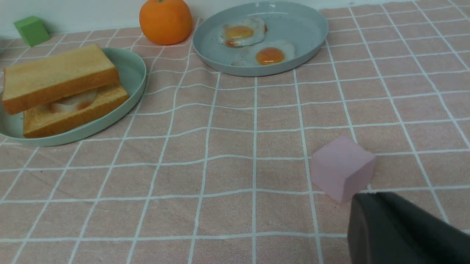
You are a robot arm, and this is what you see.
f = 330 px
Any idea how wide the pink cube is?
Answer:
Maybe 4.9 centimetres.
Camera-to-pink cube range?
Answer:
It's 25.1 centimetres away.
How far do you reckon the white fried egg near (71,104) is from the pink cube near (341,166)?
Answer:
29.9 centimetres or so.
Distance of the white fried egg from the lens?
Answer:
37.5 centimetres or so.
